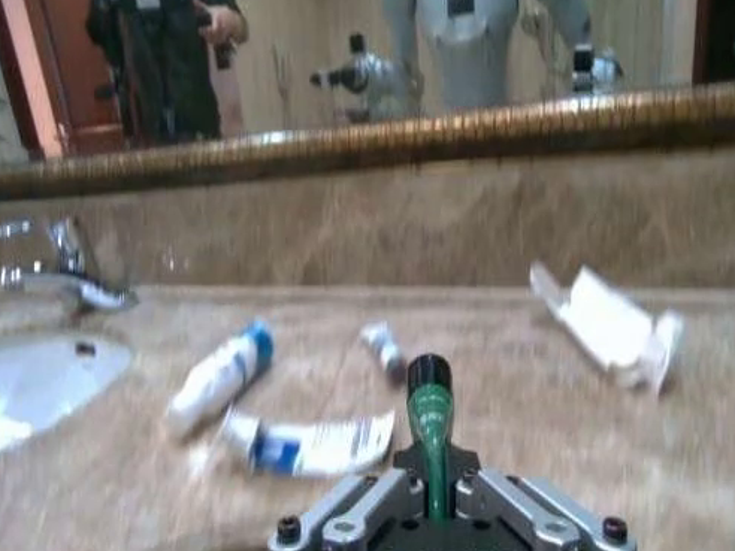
Prompt: Range to pixel (245, 353)? Measure in cm.
Response: It's 52.5 centimetres away.

Prompt: Estimate the camera's range to pixel (177, 85). Measure in cm.
Response: Close to 179.2 centimetres.

Prompt: does pixel (70, 69) exceed 330 centimetres in distance from the camera
Response: no

Prompt: the depth at pixel (50, 466)? Measure in cm.
Response: Somewhere near 48.9 centimetres.

Prompt: Depth reading at pixel (375, 153)? Measure in cm.
Response: About 66.1 centimetres from the camera.

Prompt: Estimate the distance between the camera and pixel (126, 318). Measure in cm.
Response: Its depth is about 77.8 centimetres.

